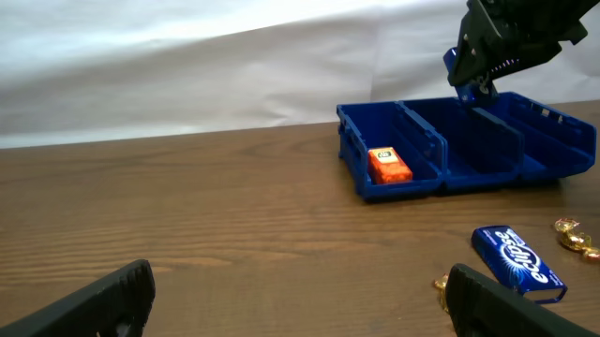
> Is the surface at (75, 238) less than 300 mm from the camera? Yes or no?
no
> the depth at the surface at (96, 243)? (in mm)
357 mm
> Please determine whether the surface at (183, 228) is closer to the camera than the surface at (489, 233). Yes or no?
no
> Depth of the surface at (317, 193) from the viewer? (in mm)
423 mm
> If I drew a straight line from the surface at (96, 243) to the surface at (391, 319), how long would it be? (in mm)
335 mm
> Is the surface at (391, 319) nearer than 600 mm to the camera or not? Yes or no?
yes
